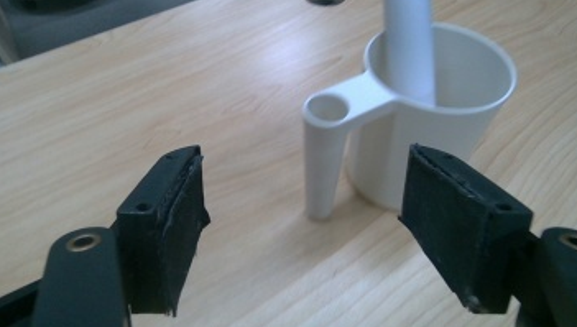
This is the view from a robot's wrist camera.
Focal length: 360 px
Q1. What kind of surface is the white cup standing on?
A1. a light wood-grain surface

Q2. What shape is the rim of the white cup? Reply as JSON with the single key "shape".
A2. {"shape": "round"}

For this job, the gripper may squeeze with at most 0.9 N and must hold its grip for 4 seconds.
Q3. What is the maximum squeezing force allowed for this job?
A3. 0.9 N

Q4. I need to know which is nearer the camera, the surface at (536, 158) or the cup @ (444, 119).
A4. The cup @ (444, 119).

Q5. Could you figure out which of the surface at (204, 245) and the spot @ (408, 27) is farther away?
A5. The surface at (204, 245).

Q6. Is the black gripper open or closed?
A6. open

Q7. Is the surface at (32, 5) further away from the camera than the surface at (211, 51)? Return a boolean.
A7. True

